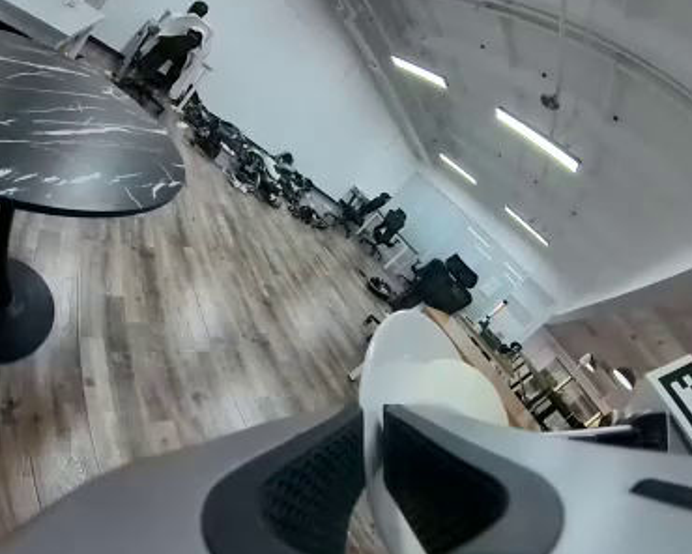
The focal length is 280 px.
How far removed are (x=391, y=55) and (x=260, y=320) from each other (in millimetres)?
4944

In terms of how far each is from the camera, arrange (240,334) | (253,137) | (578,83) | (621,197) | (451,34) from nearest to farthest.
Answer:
(240,334), (578,83), (621,197), (451,34), (253,137)

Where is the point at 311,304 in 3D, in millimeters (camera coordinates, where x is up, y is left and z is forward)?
(-229, 294, 2374)

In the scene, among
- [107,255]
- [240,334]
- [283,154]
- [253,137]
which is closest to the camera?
[107,255]

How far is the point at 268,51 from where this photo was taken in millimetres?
3809

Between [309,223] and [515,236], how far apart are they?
4.382 meters

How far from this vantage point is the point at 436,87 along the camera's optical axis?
16.660 feet

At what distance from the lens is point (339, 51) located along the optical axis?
437.5 centimetres

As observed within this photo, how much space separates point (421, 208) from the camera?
6.014 meters

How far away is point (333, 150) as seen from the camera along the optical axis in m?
5.990

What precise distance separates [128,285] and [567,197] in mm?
6104

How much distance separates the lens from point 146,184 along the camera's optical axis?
0.527m

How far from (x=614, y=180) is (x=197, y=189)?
5.063 m

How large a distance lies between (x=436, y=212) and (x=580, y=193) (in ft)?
9.602

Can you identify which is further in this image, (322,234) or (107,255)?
(322,234)

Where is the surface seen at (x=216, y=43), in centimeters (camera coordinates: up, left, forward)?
(345.1, 201.0, 331.6)

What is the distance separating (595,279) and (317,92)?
6951mm

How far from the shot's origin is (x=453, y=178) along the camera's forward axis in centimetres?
601.1

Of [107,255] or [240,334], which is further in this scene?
[240,334]

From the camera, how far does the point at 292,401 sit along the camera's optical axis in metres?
1.409

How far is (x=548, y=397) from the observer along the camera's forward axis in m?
3.330

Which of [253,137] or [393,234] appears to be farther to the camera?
[393,234]

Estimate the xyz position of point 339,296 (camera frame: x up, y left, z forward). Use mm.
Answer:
(-208, 71, 2971)
